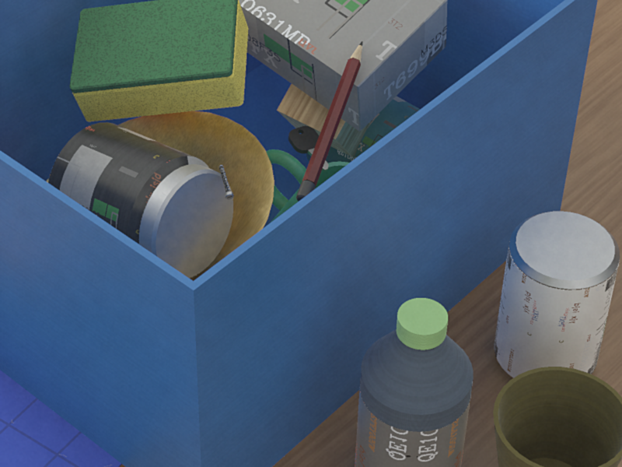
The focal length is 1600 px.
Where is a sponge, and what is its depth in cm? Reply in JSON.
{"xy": [159, 58], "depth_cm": 106.8}
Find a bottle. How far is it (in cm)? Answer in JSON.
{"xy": [414, 393], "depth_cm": 95.9}
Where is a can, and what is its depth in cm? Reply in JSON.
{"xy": [555, 293], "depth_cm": 105.3}
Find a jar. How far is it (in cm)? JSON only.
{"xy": [148, 194], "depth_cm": 101.3}
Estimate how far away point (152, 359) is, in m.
0.958
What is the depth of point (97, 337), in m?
0.993
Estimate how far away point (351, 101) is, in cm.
111.4
